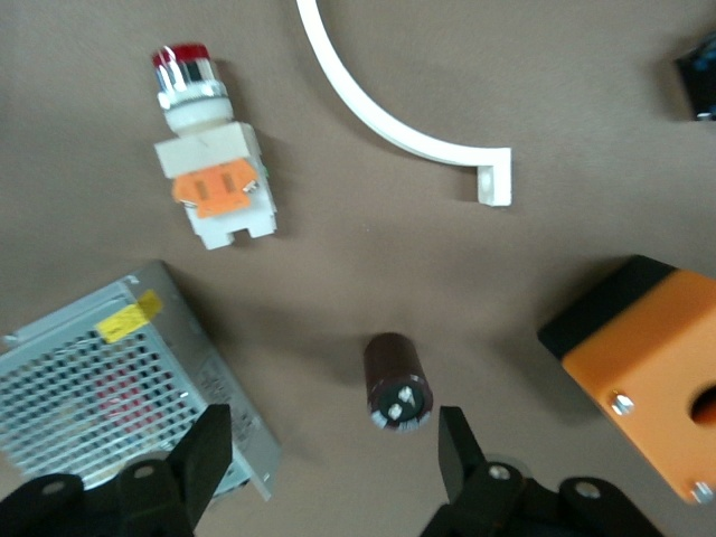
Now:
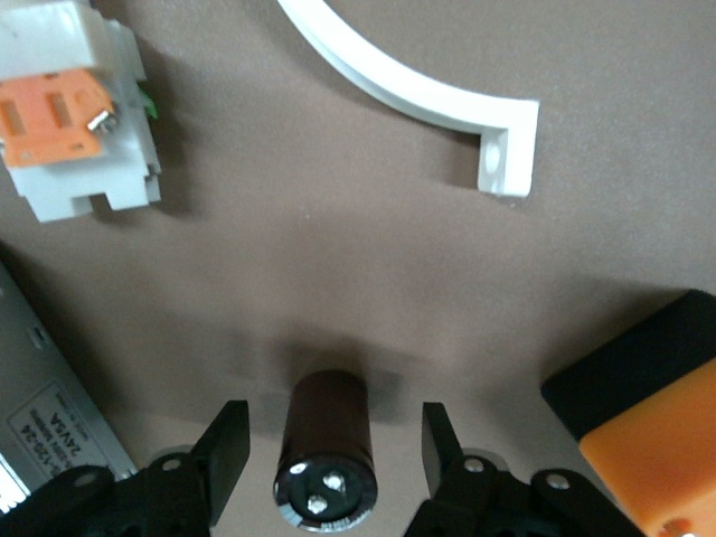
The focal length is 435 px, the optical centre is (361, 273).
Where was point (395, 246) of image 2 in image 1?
[427, 244]
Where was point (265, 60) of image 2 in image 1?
[335, 134]
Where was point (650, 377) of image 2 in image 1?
[605, 315]
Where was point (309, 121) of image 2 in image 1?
[365, 169]
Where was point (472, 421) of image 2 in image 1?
[491, 362]
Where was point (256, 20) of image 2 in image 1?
[328, 110]
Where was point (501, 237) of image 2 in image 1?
[498, 231]
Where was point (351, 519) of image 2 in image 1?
[418, 418]
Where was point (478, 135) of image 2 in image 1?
[475, 167]
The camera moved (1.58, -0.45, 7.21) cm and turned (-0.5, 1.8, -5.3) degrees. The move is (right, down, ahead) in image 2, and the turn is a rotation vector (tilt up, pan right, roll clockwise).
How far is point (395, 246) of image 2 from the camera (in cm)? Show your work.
In image 1: (427, 244)
Lens distortion: small
Corrected for the turn = (427, 244) rotated by (0.5, -1.8, 5.3) degrees = (416, 246)
Shift in x = 416 − 395 = 21 px
Pixels from centre = 416 − 361 = 55 px
Depth = (focal length × move right − pixels from centre × move ahead) / shift = (435 × 1.58 − 55 × 7.21) / 21 = (687.3 − 396.55) / 21 = 290.75 / 21 = 13.8 cm
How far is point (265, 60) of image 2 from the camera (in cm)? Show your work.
In image 1: (335, 134)
Lens distortion: small
Corrected for the turn = (335, 134) rotated by (0.5, -1.8, 5.3) degrees = (334, 127)
Shift in x = 334 − 265 = 69 px
Pixels from centre = 334 − 361 = -27 px
Depth = (focal length × move right − pixels from centre × move ahead) / shift = (435 × 1.58 − (-27) × 7.21) / 69 = (687.3 − (-194.67)) / 69 = 881.97 / 69 = 12.8 cm
